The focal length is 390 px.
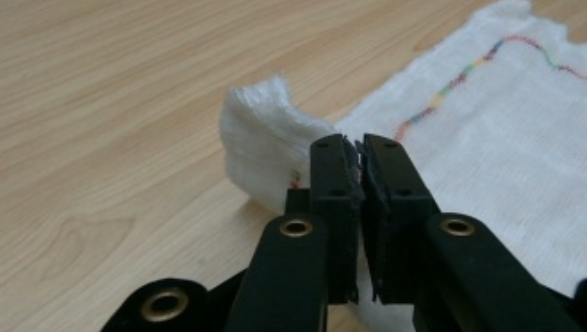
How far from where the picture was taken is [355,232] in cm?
8.2

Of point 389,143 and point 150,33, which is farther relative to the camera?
point 150,33

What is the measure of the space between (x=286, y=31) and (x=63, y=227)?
151mm

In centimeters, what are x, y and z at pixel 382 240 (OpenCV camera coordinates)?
(1.9, 1.6, 8.1)

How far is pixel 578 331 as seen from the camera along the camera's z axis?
47 millimetres

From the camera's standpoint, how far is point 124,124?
0.191 m

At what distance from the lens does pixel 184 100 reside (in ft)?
0.652

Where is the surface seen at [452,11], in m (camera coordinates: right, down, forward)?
(0.101, -0.098, 0.240)

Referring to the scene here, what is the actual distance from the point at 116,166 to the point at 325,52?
12.3 centimetres

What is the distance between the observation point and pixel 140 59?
21.3 centimetres

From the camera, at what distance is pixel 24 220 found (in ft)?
0.539

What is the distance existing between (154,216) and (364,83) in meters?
0.124

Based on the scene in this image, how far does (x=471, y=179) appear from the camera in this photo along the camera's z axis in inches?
6.83

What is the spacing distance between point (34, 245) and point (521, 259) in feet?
0.647

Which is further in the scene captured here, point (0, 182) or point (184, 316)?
point (0, 182)

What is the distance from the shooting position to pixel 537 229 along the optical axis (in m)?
0.161

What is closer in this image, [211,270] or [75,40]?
[211,270]

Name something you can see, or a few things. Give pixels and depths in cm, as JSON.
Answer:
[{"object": "towel", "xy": [555, 132], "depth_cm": 19.0}]
